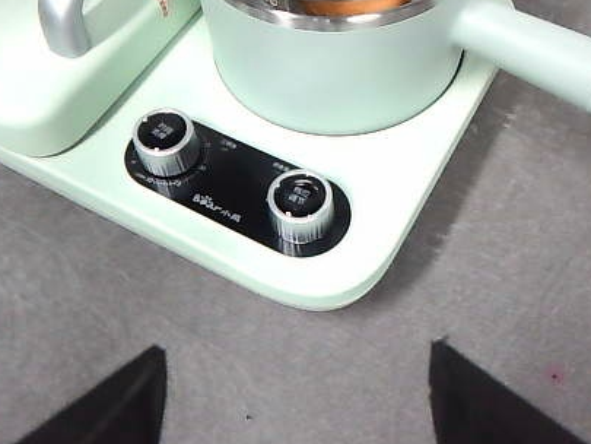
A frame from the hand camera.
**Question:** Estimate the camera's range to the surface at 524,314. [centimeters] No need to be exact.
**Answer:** approx. 37cm

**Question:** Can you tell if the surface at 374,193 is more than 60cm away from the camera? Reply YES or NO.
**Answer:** NO

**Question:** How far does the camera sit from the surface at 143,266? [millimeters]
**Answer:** approx. 397mm

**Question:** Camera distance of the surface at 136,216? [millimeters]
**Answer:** approx. 354mm

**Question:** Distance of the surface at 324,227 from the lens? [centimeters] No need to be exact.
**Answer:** approx. 33cm

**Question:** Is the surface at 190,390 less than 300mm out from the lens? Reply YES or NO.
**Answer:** NO

